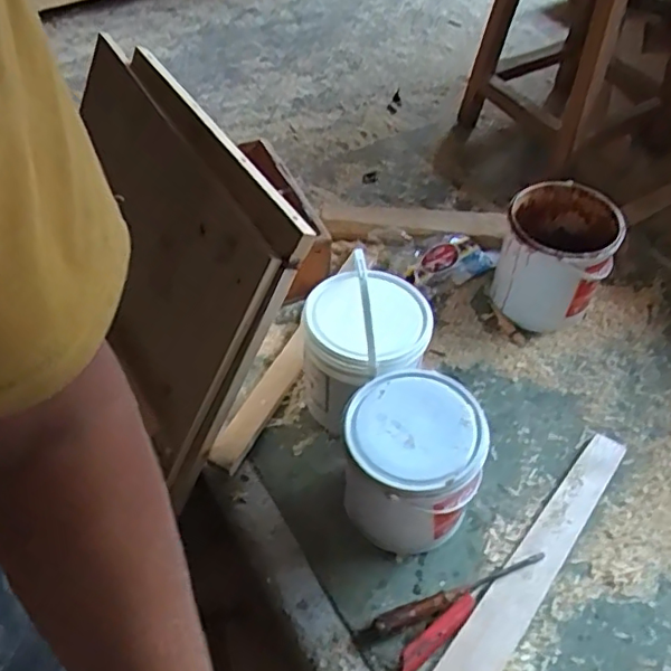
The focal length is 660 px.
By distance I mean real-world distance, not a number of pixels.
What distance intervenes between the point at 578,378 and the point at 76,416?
0.968 meters

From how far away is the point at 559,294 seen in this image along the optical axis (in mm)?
1116

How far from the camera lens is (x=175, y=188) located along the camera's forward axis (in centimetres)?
100.1

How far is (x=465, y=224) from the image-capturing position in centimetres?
133.3

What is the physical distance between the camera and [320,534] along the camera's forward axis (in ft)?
3.170

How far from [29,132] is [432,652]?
797 millimetres

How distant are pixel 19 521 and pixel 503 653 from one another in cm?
70.9

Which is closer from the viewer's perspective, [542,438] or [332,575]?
[332,575]

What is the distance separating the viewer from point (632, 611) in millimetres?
880

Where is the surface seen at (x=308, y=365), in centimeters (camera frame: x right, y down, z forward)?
(-4.1, 4.4, 99.3)

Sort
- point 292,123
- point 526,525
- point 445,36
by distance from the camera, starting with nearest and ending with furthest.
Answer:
1. point 526,525
2. point 292,123
3. point 445,36

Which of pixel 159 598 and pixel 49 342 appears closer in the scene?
pixel 49 342

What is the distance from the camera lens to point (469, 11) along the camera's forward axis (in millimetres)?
2194

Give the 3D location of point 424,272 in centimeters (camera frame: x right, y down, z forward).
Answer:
(17.1, -12.1, 127.5)

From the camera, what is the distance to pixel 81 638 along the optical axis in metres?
0.323

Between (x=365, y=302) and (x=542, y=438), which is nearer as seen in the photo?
(x=365, y=302)

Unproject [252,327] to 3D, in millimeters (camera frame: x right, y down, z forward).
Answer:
(-112, -11, 894)

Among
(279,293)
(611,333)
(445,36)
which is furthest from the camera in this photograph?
(445,36)

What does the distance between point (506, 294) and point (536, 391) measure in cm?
18.1

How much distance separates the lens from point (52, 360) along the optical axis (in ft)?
0.928

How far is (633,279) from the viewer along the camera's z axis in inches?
49.27

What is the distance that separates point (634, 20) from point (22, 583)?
6.195ft

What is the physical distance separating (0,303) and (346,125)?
1514mm
